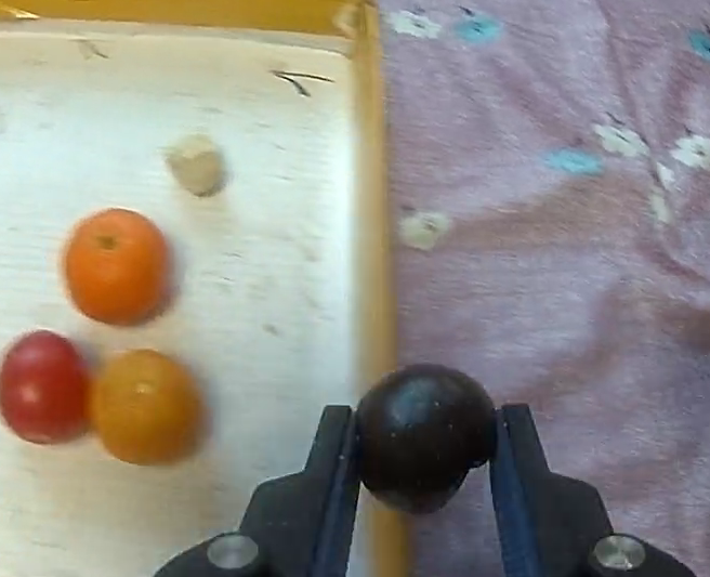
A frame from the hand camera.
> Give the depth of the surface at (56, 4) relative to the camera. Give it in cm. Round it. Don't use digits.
twenty-five centimetres
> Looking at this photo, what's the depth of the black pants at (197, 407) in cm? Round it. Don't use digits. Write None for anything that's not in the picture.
None
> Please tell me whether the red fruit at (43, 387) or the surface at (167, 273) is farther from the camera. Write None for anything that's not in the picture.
the surface at (167, 273)
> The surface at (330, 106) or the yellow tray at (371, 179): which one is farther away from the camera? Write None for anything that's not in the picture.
the surface at (330, 106)
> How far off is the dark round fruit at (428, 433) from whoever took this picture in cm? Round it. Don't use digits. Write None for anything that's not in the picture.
eleven centimetres
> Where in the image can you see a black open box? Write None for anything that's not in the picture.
None
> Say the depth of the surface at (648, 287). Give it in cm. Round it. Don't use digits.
twenty-four centimetres
